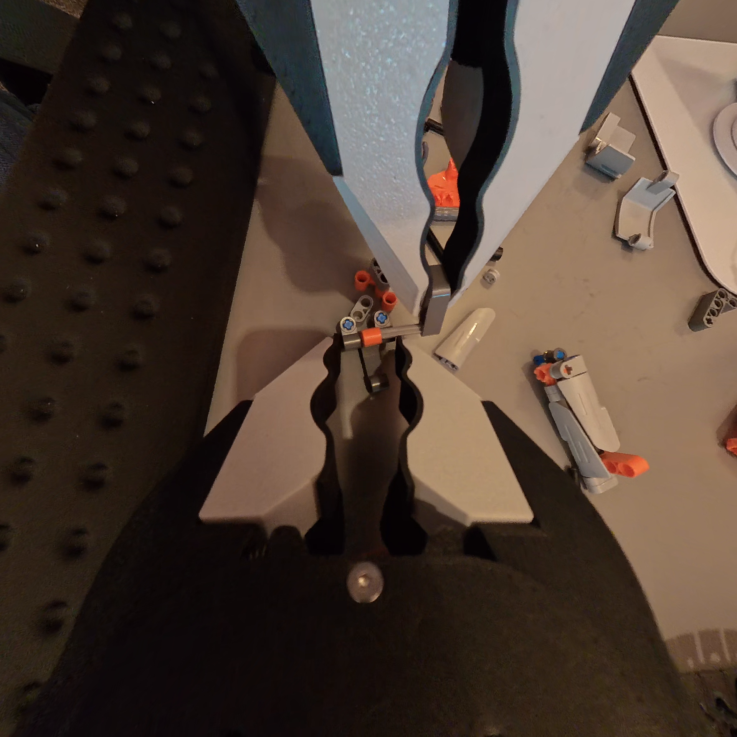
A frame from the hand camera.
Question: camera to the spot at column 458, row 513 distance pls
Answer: Looks like 0.064 meters.

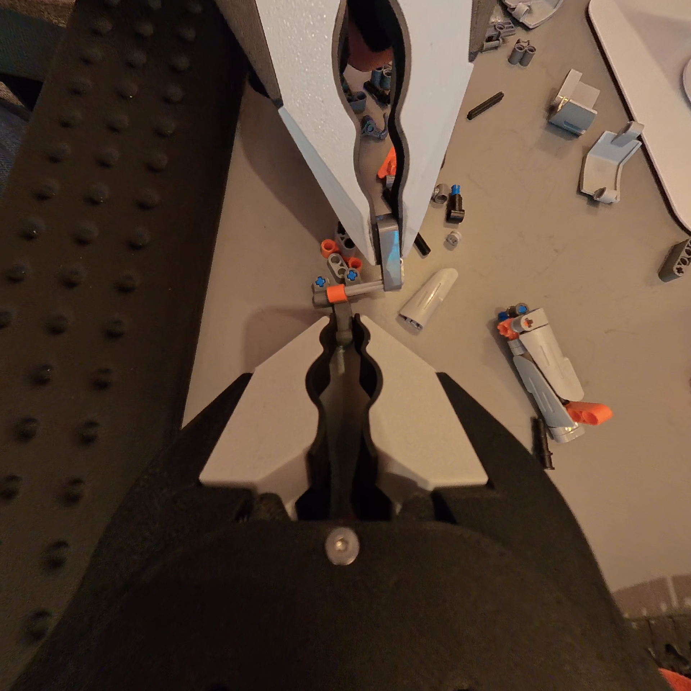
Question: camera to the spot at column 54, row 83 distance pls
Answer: Looks like 0.153 meters.

